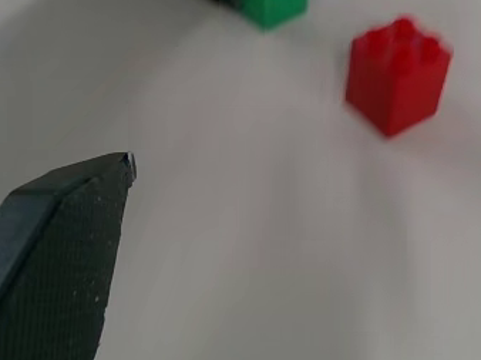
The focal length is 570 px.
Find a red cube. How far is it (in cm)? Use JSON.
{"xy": [397, 77], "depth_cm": 23.1}
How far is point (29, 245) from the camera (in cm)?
6.4
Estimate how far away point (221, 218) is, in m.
0.219
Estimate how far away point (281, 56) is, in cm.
29.5
